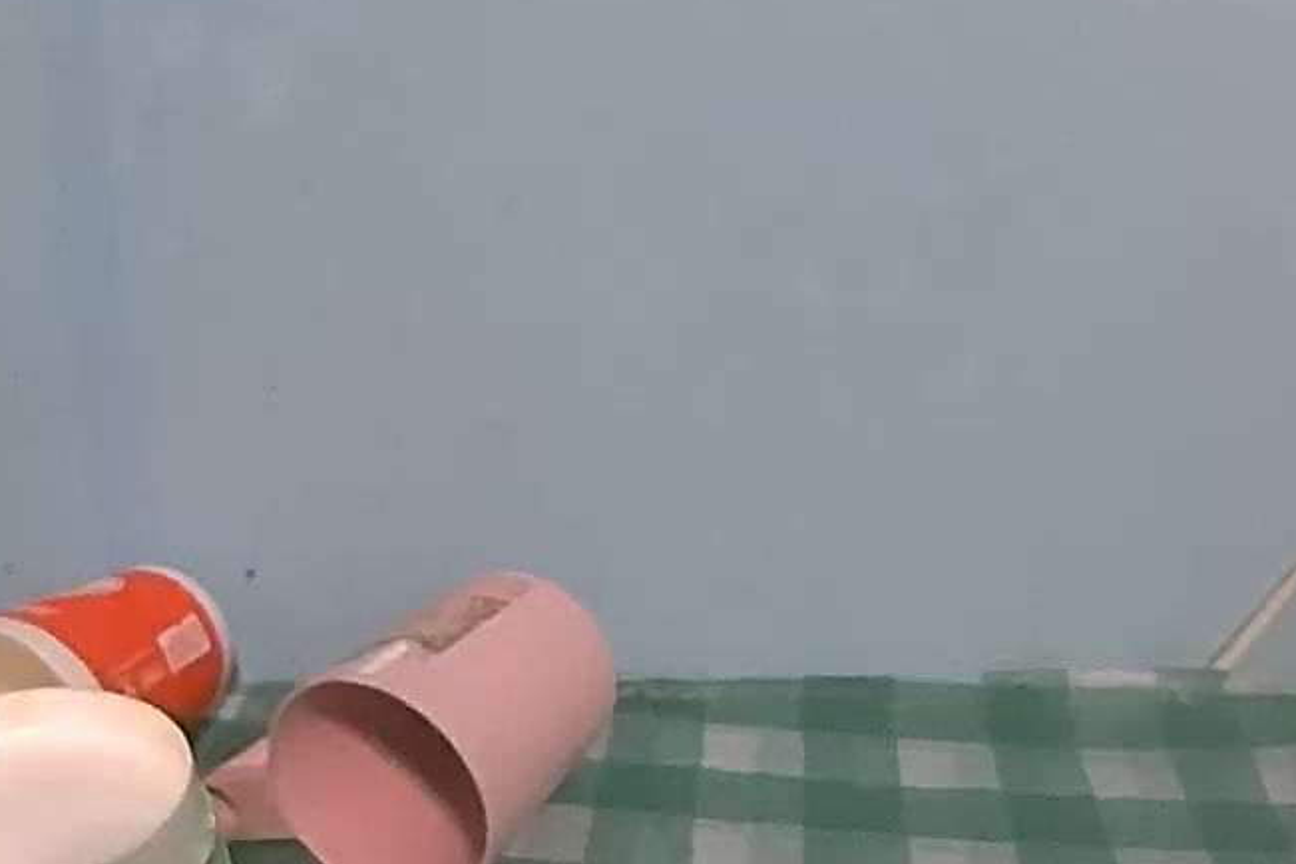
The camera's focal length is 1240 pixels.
- After a horizontal flip of this frame, like a selfie preview, where would the red paper cup at pixel (146, 638) appear: left or right?
a) left b) right
- b
- If a card slides sideways across the lens and the red paper cup at pixel (146, 638) is still visible after the pink cup at pixel (500, 646) is hidden, which side did the card come from, right or left?
a) left b) right
- b
